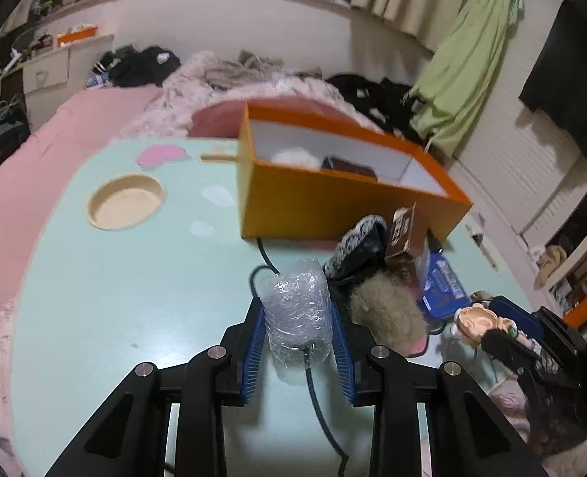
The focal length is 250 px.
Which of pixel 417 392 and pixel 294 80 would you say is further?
pixel 294 80

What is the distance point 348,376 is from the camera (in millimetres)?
69

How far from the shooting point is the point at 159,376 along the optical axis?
0.210 ft

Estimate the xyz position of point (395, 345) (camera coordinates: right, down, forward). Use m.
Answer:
(0.056, 0.058, 0.116)

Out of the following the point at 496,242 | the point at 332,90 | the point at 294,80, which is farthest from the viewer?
the point at 332,90

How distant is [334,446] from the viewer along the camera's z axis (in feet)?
0.32

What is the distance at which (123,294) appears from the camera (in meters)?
0.12

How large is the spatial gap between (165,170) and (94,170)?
8.8 centimetres

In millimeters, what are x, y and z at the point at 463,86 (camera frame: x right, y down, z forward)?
(723, -655, 701)

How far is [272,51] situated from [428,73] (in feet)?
2.57

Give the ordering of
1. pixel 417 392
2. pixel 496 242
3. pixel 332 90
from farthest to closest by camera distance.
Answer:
pixel 332 90 > pixel 496 242 > pixel 417 392

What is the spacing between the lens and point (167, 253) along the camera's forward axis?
0.510 ft

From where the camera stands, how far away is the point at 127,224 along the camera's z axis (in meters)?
0.16

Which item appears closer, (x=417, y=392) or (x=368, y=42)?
(x=417, y=392)

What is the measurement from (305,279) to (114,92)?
119.8 centimetres

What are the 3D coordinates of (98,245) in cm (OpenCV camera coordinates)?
(-14.6, 0.4, 14.0)

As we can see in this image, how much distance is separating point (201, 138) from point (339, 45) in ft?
3.99

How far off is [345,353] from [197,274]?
11.1 cm

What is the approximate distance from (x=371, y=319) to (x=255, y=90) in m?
0.57

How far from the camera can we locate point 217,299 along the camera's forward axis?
14.4 cm

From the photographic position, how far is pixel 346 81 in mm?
1082

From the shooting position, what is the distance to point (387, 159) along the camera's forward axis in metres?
0.30

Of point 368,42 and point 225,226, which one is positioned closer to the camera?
point 225,226
